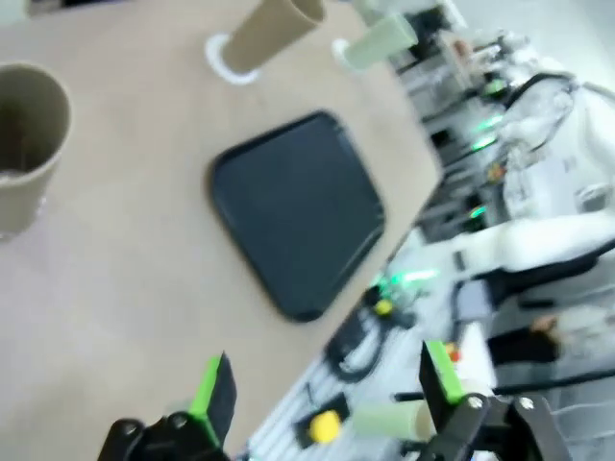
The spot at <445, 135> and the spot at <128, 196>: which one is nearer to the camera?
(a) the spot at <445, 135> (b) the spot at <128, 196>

b

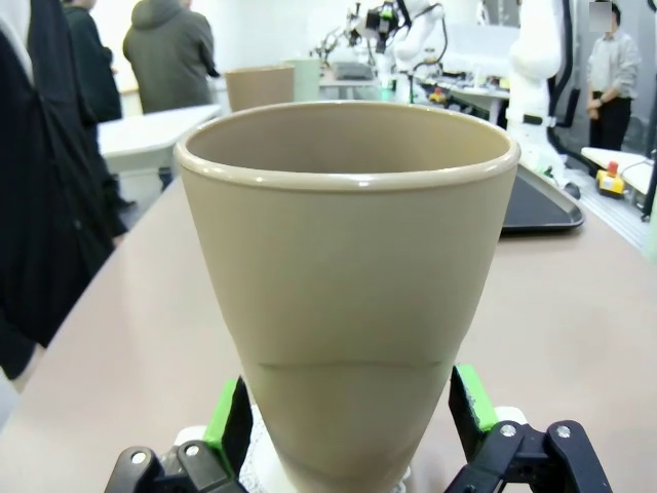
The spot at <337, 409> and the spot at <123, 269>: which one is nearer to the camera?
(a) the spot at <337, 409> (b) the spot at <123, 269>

a

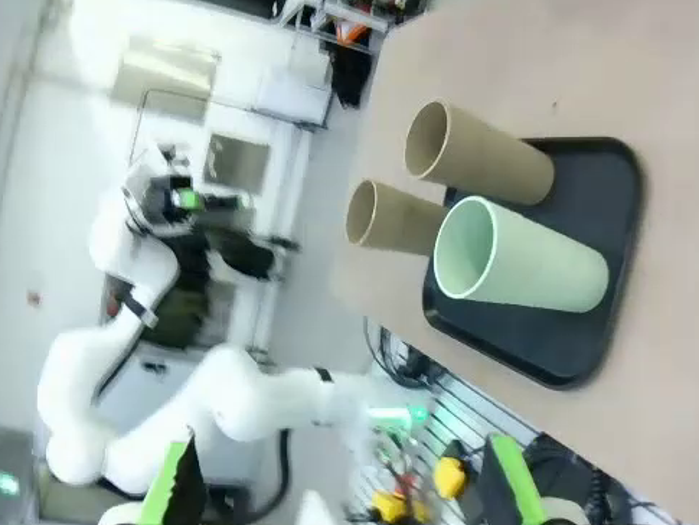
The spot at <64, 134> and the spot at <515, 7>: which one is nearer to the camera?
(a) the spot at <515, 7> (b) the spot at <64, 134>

a

